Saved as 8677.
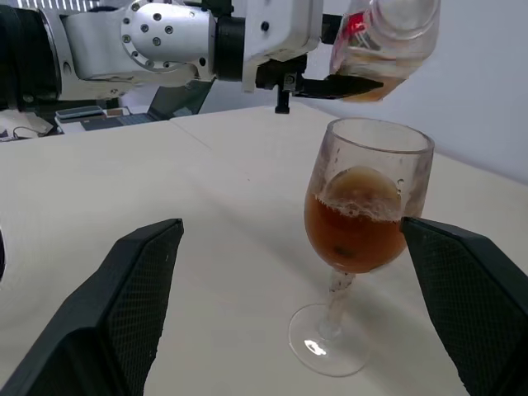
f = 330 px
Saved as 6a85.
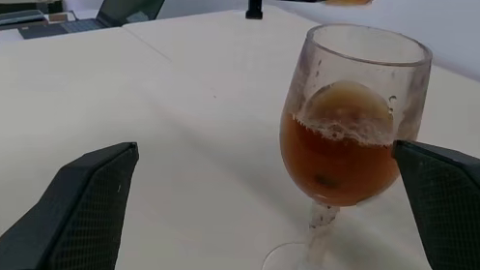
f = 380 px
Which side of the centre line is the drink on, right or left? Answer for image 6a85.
Right.
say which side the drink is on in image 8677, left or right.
Right.
